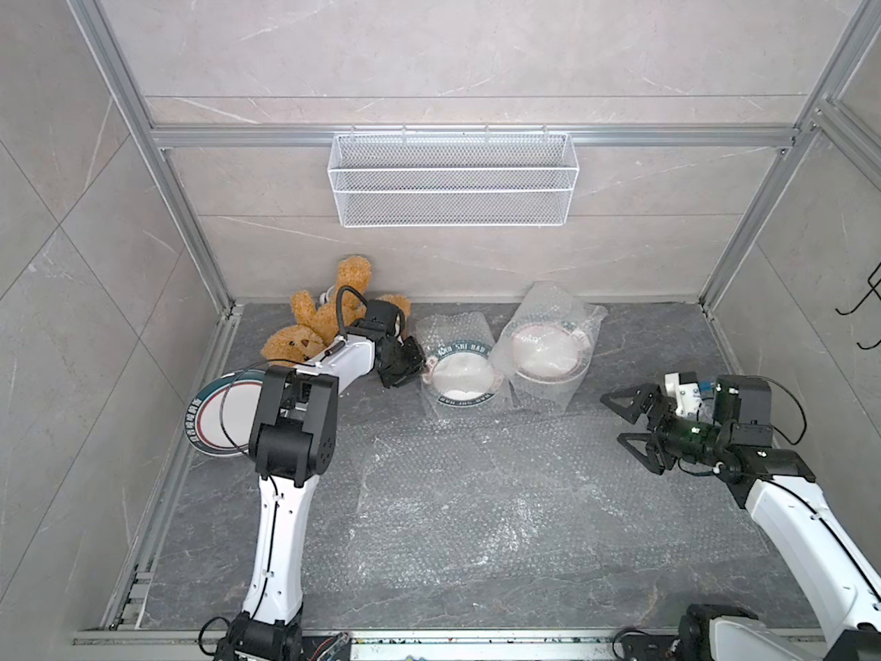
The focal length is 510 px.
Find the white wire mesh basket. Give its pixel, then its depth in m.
(377, 187), 1.018 m
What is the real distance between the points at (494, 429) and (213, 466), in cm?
54.0
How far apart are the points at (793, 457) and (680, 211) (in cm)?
65.2
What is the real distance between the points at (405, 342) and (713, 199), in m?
0.71
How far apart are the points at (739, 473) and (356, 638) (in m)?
0.60
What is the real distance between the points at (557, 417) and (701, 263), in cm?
53.6
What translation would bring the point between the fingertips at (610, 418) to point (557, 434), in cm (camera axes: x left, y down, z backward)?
4.6, 5.8, -17.4
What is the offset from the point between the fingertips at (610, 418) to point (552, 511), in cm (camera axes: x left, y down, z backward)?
7.6, 17.6, -8.1
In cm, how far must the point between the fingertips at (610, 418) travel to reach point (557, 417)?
21.1
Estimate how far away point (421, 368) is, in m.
1.00
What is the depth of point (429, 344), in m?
1.09
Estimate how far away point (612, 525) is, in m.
0.89
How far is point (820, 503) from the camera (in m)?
0.53
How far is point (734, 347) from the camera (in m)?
1.20
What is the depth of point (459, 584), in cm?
82.4
